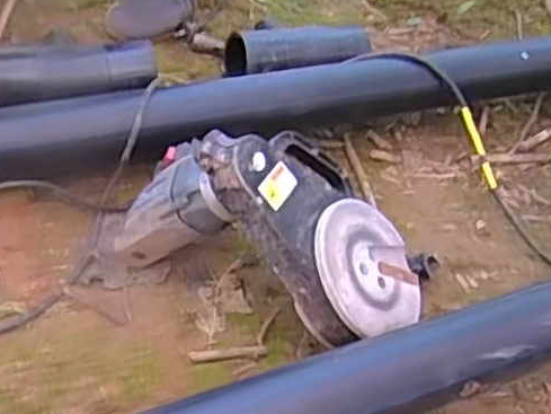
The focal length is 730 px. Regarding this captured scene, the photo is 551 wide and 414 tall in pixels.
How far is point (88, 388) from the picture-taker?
75.8 centimetres

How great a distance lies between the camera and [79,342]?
0.795 m

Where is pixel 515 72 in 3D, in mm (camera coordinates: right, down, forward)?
(386, -215, 1201)

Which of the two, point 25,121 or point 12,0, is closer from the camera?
point 25,121

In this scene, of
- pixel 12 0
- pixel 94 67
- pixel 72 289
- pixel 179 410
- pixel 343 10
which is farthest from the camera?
pixel 343 10

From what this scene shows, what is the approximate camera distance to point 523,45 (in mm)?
1187

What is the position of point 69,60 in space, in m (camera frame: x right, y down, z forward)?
(-0.276, -0.196, 0.966)

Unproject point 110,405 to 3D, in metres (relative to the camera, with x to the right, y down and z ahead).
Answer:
(-0.173, 0.209, 0.749)

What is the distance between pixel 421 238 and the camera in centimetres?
101.8

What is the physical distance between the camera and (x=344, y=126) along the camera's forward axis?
1.156 metres

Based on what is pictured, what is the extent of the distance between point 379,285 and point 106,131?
383 mm

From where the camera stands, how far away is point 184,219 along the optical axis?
799 millimetres

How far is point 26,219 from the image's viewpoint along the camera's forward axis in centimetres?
89.8

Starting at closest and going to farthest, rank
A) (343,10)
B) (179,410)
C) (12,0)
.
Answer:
(179,410), (12,0), (343,10)

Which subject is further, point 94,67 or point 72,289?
point 94,67

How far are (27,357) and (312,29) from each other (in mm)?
668

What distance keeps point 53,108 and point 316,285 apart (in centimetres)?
39.8

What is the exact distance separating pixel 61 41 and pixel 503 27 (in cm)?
85.7

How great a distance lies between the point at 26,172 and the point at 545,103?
88.1 cm

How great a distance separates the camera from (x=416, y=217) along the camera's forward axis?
1048 mm

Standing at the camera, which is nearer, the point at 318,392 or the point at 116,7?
the point at 318,392

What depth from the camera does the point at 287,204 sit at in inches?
30.65

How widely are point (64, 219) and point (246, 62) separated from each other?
372 millimetres
